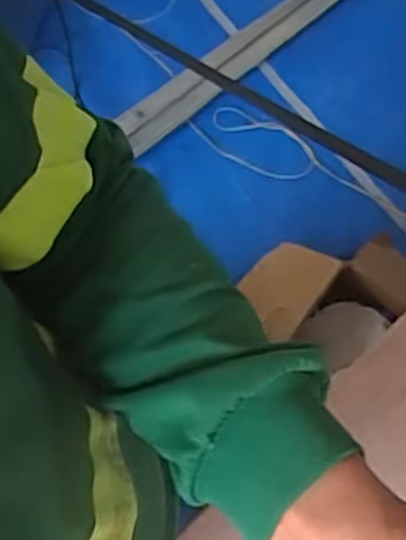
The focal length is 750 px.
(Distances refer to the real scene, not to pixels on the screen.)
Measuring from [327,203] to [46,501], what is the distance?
1317mm

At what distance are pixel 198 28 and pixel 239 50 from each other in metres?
0.119

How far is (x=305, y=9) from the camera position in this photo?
163.5cm

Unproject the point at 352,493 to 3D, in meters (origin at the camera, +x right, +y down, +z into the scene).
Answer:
(0.059, 0.085, 0.307)

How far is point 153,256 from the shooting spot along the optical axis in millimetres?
378

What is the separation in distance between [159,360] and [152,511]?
0.493 ft

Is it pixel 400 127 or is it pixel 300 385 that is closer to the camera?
pixel 300 385

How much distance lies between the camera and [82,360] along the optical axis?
1.282ft

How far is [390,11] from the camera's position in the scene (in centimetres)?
163.1

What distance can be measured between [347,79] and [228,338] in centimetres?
138.1

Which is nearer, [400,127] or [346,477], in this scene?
[346,477]

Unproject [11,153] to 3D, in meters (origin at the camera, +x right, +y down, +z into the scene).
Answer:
(-0.081, -0.050, 0.321)

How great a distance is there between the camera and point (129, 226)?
38.3cm

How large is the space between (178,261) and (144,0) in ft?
4.827

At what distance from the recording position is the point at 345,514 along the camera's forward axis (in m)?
0.302

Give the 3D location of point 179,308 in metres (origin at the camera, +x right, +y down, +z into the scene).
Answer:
(-0.011, 0.017, 0.368)

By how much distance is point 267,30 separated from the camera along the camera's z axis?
1.628 meters

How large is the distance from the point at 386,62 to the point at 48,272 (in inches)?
55.19

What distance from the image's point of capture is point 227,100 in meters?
1.557

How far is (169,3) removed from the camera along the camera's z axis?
1677mm
